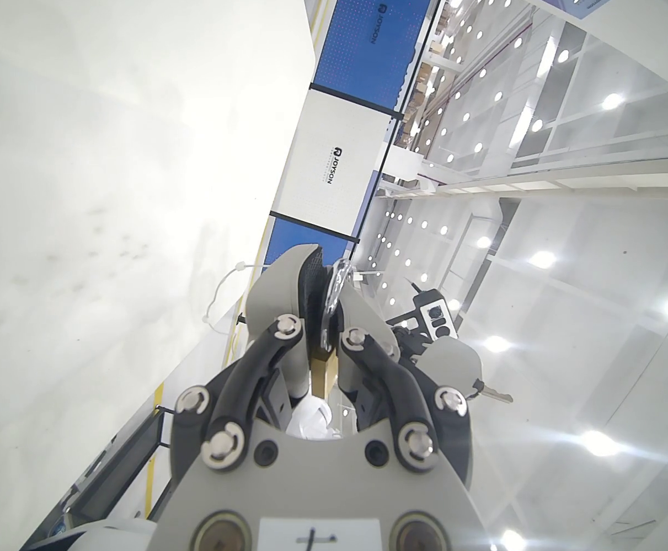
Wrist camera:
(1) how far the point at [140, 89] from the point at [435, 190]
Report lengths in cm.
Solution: About 809.2 cm.
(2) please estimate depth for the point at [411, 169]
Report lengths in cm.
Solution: About 678.6 cm.
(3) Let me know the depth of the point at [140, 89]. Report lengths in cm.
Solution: About 15.9 cm.
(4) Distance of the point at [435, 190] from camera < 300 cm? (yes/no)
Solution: No.
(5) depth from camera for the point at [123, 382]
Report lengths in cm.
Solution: About 27.0 cm.
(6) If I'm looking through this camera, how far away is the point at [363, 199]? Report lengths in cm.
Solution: About 309.1 cm.
